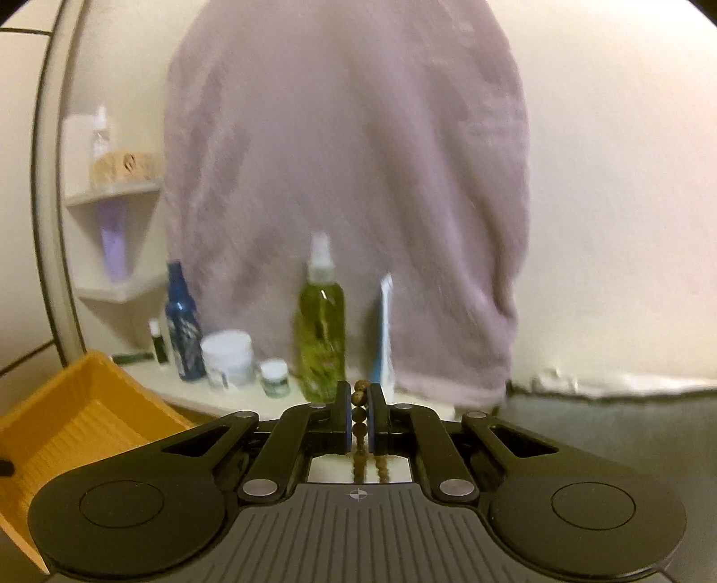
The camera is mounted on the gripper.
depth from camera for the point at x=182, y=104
315 mm
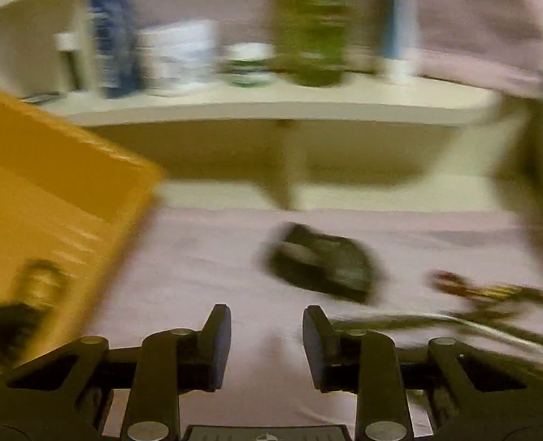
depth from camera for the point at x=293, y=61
303 mm
